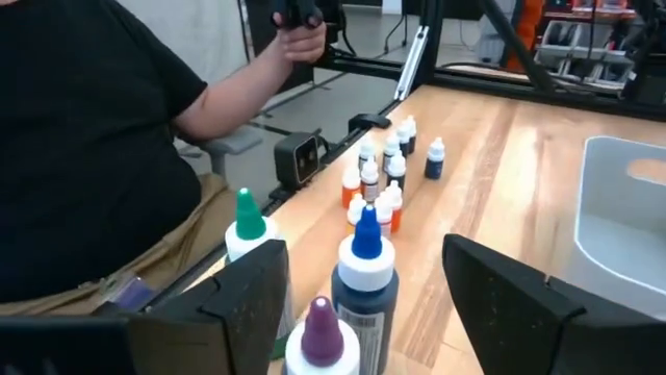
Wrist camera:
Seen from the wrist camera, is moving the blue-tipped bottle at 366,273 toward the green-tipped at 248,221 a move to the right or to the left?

left

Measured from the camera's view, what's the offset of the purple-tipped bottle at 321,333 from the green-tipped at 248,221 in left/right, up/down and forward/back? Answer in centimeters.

3.8 centimetres right, then 3.3 centimetres down, then 5.4 centimetres back

